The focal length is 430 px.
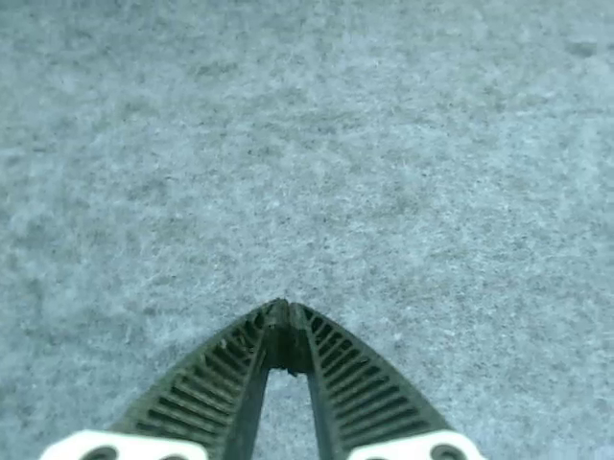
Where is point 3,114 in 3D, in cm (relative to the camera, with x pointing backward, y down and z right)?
(-18.0, -4.8, -13.1)

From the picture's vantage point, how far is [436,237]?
170 mm

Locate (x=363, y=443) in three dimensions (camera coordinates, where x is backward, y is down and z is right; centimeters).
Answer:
(-7.8, 3.8, 0.8)

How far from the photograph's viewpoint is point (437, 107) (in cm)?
19.3

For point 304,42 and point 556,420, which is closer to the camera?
point 556,420

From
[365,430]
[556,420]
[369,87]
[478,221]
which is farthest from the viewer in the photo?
[369,87]

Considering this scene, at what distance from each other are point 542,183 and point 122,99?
18.1 centimetres

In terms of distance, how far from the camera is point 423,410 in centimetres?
8.5

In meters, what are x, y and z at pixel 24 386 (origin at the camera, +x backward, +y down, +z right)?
(-0.144, 0.052, -0.098)

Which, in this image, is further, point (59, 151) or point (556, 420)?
point (59, 151)

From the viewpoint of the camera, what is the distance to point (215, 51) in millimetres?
197

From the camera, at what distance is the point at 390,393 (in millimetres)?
91

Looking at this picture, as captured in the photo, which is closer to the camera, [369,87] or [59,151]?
[59,151]

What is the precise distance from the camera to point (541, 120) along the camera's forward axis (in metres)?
0.194

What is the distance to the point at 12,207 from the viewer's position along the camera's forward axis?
6.52 inches

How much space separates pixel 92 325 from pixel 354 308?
0.304 ft

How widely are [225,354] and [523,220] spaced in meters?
0.132

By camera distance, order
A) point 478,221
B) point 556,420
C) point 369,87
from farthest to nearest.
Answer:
point 369,87 → point 478,221 → point 556,420

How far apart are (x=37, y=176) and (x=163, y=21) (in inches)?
3.58

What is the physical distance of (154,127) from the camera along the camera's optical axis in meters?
0.181

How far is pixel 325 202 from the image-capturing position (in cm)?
17.3

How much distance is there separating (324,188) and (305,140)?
0.078 ft
